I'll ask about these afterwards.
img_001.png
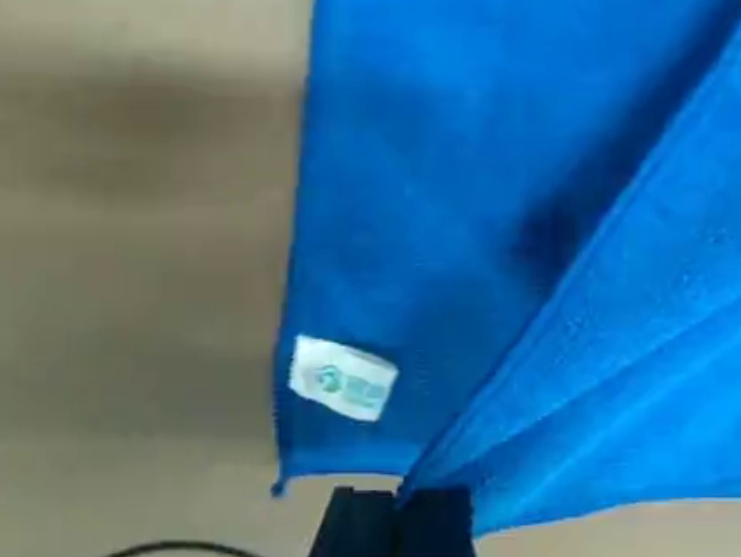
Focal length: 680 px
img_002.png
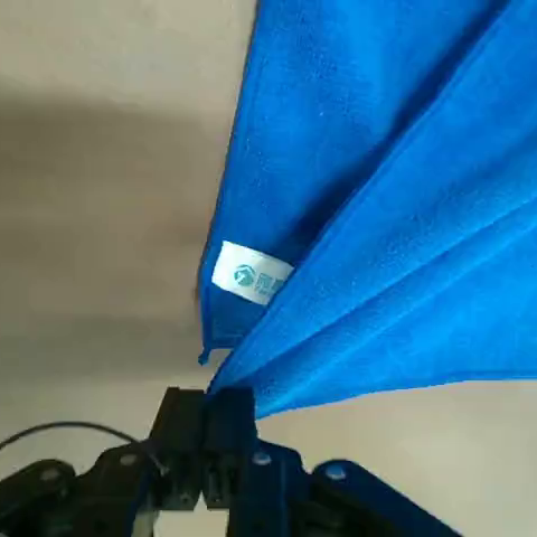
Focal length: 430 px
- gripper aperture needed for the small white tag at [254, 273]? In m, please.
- Looks like 0.022m.
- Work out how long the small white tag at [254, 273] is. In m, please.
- Somewhere around 0.031m.
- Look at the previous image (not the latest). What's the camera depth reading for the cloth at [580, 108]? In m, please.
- The camera is 0.203m from the cloth at [580, 108].
